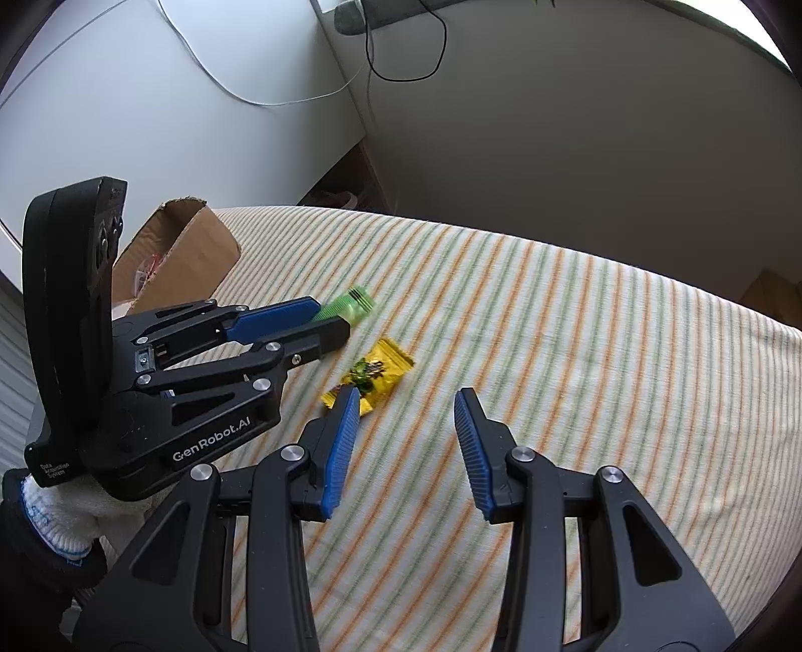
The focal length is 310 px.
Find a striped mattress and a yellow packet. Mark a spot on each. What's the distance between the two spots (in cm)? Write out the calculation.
Striped mattress: pixel (600, 360), depth ≈ 12.6 cm
Yellow packet: pixel (377, 372), depth ≈ 14.6 cm
Offset in the image plane ≈ 10.7 cm
Depth offset = 14.6 - 12.6 = 2.0 cm
Total distance = sqrt(offset in the image plane^2 + depth offset^2) = sqrt(10.7^2 + 2.0^2) = 10.9 cm
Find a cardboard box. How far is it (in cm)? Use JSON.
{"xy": [201, 250], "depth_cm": 21.2}
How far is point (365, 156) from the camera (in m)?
0.66
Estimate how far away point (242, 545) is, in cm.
11.9
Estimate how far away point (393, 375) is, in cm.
14.6
